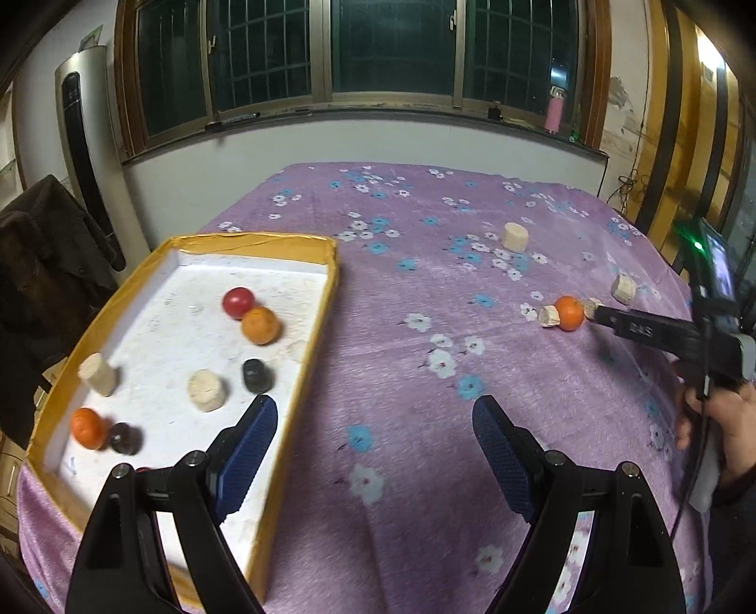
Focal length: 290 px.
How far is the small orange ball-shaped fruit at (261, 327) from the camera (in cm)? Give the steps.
Real span ≈ 3.1 cm
Endpoints: (249, 309), (271, 341)
Apparent span = √((271 − 249)² + (341 − 309)²) = 39 px
Depth = focal length × real span / apparent span = 290 × 3.1 / 39 = 23.1 cm
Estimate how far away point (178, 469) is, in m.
0.062
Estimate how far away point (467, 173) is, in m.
0.576
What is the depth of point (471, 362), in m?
0.221
